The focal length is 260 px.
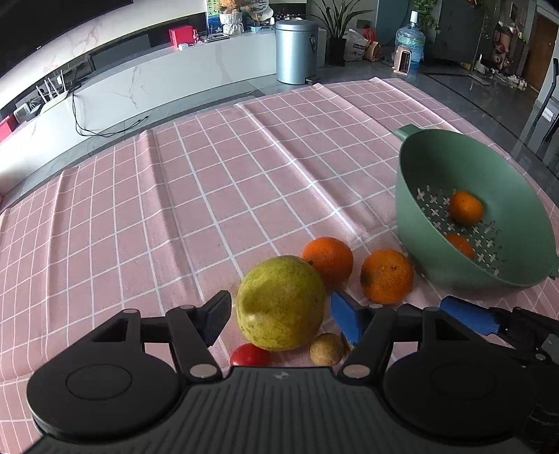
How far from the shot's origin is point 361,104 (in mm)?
416

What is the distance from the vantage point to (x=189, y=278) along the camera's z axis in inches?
8.65

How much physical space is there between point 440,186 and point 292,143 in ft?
0.659

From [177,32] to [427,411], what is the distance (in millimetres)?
1732

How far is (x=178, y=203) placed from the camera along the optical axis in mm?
277

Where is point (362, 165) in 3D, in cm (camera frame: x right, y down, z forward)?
(10.4, -8.7, 31.2)

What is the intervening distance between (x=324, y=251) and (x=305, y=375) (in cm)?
14.2

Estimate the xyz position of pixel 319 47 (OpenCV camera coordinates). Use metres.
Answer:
(0.265, -1.270, 1.438)

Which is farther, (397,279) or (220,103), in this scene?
(220,103)

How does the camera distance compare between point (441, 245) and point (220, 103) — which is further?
point (220, 103)

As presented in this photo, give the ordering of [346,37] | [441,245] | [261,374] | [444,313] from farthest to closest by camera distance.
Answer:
1. [346,37]
2. [441,245]
3. [444,313]
4. [261,374]

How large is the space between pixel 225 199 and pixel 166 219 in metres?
0.068

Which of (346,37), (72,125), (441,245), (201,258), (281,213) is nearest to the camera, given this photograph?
(441,245)

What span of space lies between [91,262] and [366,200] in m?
0.311

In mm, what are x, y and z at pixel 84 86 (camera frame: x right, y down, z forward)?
(-1084, -808, 950)

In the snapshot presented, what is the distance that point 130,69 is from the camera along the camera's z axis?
1011mm

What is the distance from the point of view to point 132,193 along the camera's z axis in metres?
0.288

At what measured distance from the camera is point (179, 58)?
43.79 inches

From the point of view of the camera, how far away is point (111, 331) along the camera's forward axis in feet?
0.241

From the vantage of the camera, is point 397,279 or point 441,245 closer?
point 441,245

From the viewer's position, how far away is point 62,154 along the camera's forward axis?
1069 mm

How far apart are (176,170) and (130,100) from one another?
50.15 inches

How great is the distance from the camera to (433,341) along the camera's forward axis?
66 mm
